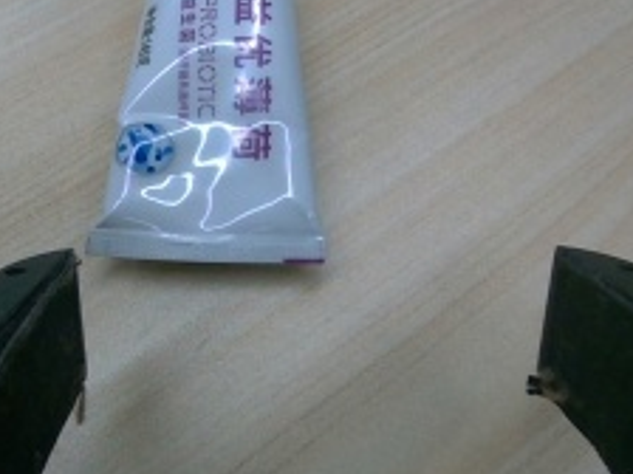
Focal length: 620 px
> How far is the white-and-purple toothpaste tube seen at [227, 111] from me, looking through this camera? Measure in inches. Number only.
5.1
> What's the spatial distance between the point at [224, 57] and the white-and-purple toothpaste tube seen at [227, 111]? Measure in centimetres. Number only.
1.3
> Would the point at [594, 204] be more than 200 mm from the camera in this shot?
no
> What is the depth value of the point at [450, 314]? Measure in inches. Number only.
5.0
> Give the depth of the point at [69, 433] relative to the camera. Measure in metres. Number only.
0.112
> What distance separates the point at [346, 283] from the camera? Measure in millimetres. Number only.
129
